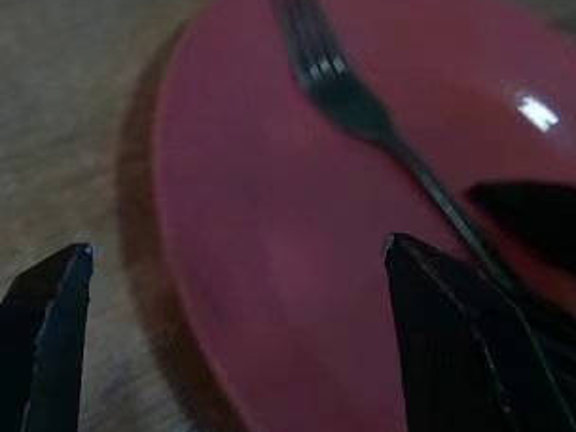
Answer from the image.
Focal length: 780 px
**Can you measure the point at column 118, row 423 to the point at column 165, row 152 (millimetres)? Answer in a sentence.**
Taking depth into account, the point at column 118, row 423 and the point at column 165, row 152 are 65 millimetres apart.

**So which is further, the point at column 118, row 423 or the point at column 216, row 173? Answer in a sentence.**
Measured from the camera, the farther of the point at column 118, row 423 and the point at column 216, row 173 is the point at column 216, row 173.

**Looking at this photo, what's the depth of the point at column 556, row 425 (millimetres)? Answer in a sentence.**
Measured from the camera, the point at column 556, row 425 is 77 millimetres away.

**How far off is the point at column 254, row 241 from whoever took this picture (millimetres)? Answer in a sentence.**
The z-distance from the camera to the point at column 254, row 241 is 201 millimetres.

**depth from camera for the point at column 165, row 152
Use millimetres. Answer in a sentence.**
The point at column 165, row 152 lies at roughly 189 millimetres from the camera.

**The point at column 451, row 124 is less than 120 millimetres from camera, true? Return a boolean.**
False

**How far is the point at column 216, row 173 located from the point at column 451, row 124 (millimetres)? Answer in a sentence.**
Between the point at column 216, row 173 and the point at column 451, row 124, the distance is 97 millimetres.

**The point at column 254, row 241 to the point at column 480, row 400, how far (millimetres)? Answer in a sentence.**
The point at column 254, row 241 and the point at column 480, row 400 are 123 millimetres apart.

